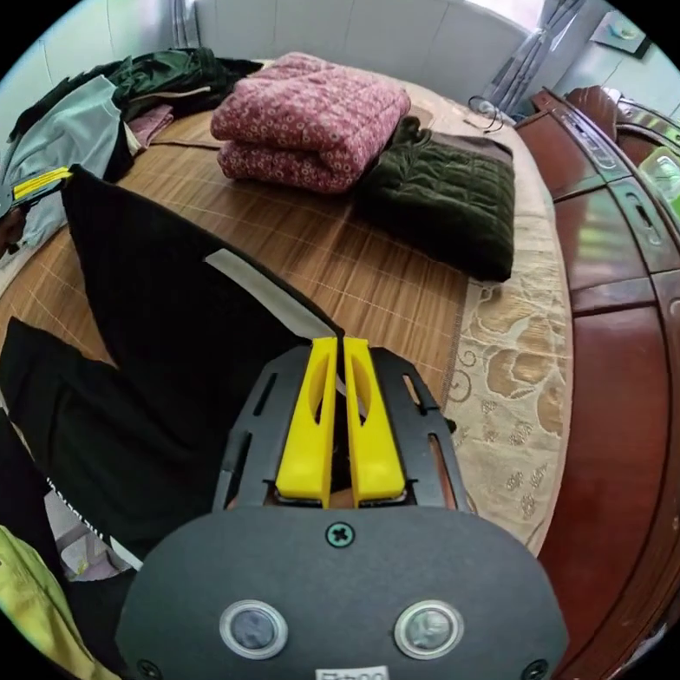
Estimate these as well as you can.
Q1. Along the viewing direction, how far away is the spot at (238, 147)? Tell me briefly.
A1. Measured from the camera, the spot at (238, 147) is 397mm away.

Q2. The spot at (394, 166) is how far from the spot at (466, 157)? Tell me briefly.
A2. Taking depth into account, the spot at (466, 157) and the spot at (394, 166) are 270mm apart.

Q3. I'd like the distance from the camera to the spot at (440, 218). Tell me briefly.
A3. The camera sees the spot at (440, 218) at a depth of 393mm.

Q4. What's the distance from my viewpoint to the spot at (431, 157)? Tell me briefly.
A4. The spot at (431, 157) is at a depth of 464mm.

